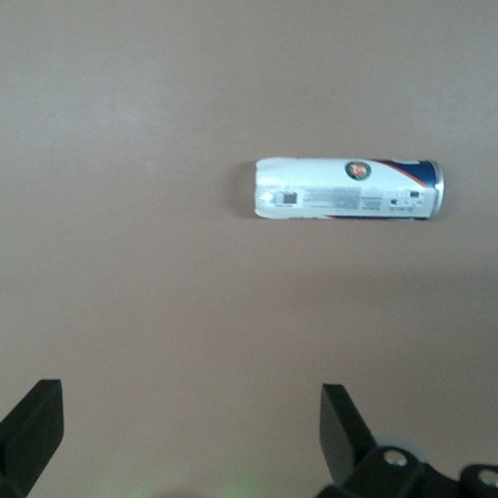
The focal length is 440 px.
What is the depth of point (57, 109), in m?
0.58
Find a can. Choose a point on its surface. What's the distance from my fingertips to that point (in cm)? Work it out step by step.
Where the fingertips would meet: at (192, 408), depth: about 16.4 cm
Can: at (295, 187), depth: about 51.0 cm
Ahead = object depth - fingertip depth = 51.0 - 16.4 = 34.6 cm
Right of the fingertips: about 9.9 cm
Down from the fingertips: about -12.6 cm
Straight-line distance = sqrt(ahead^2 + right^2 + down^2) = sqrt(34.6^2 + 9.9^2 + (-12.6)^2) = 38.1 cm
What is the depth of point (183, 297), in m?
0.62
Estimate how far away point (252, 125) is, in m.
0.57
